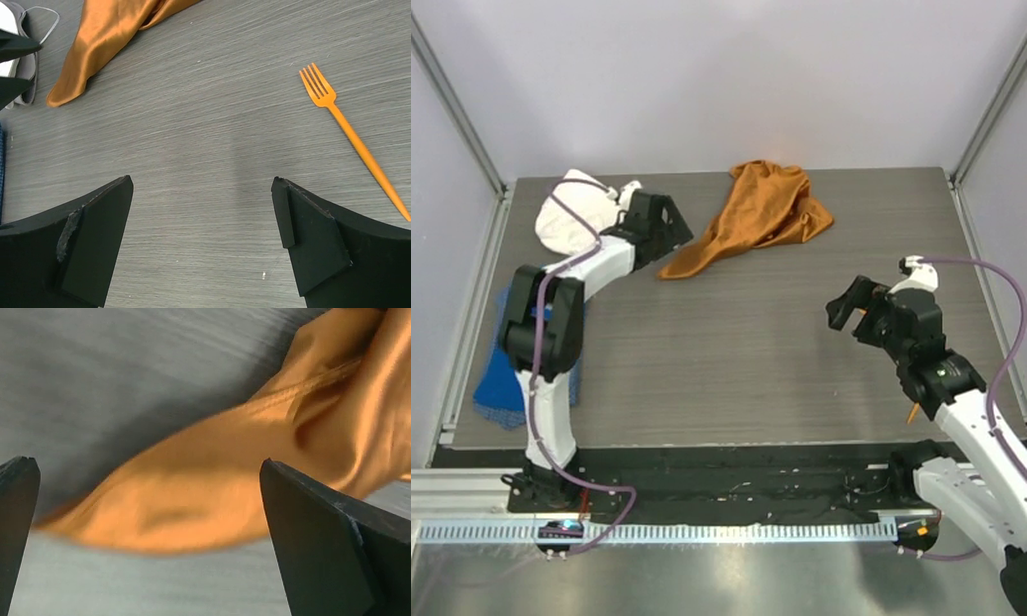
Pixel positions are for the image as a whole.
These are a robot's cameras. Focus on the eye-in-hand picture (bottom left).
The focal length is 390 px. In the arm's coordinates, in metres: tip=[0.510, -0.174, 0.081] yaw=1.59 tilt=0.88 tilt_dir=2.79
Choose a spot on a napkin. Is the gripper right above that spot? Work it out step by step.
Napkin: at (355, 409)
Where the gripper would land: (104, 447)
Error right in the image ≈ 0.124 m
Error up in the image ≈ 0.020 m
Image right, in the arm's axes = (cos(yaw), sin(yaw)) = (cos(1.59), sin(1.59)) = (-0.019, 1.000)
Image up, in the arm's axes = (-sin(yaw), cos(yaw)) = (-1.000, -0.019)
Move = error right × image right + error up × image up = 0.124 × (-0.019, 1.000) + 0.020 × (-1.000, -0.019) = (-0.022, 0.124) m
Target = tip + move = (0.510, -0.174) + (-0.022, 0.124) = (0.488, -0.050) m
Distance to move = √((-0.022)² + 0.124²) = 0.126 m
Lined up (within 0.02 m)? 0.126 ≥ 0.02, so no
